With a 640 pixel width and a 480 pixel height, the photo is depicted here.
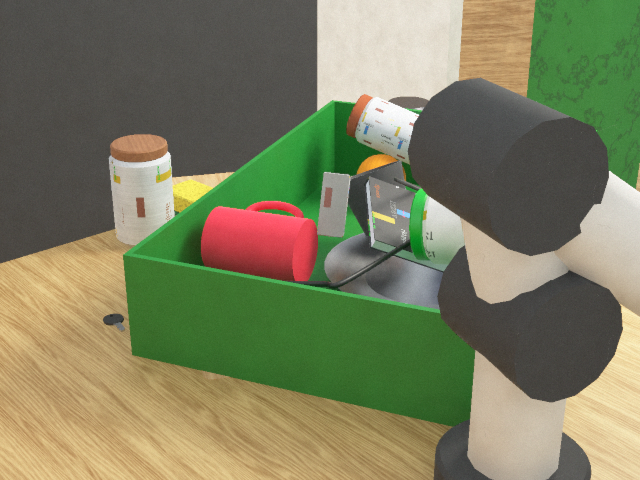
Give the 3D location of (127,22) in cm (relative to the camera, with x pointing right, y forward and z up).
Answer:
(-31.4, 160.4, 35.5)

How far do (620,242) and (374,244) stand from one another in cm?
41.5

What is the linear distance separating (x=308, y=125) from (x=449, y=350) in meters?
0.595

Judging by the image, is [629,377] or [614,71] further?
[614,71]

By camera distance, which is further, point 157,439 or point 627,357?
point 627,357

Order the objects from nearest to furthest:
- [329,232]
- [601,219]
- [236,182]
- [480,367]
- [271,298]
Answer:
[601,219], [480,367], [271,298], [329,232], [236,182]

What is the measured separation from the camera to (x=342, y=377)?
0.968 m

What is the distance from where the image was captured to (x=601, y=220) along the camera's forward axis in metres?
0.699

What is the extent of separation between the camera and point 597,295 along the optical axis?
73.2 cm

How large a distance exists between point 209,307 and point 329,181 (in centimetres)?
22.3

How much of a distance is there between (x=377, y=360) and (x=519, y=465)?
0.192 metres

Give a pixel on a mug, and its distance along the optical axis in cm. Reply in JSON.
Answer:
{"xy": [261, 241], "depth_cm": 108.9}

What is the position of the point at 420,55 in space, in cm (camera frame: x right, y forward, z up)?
(33.4, 326.2, 61.3)

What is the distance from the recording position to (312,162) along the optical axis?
1462 millimetres

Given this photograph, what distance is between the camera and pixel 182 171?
69.81 inches

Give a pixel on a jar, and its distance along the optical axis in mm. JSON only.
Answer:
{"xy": [140, 186], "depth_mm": 1268}

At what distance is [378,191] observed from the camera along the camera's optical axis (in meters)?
1.164

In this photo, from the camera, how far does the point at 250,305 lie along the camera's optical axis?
0.975m

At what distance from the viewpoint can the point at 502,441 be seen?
79.6cm
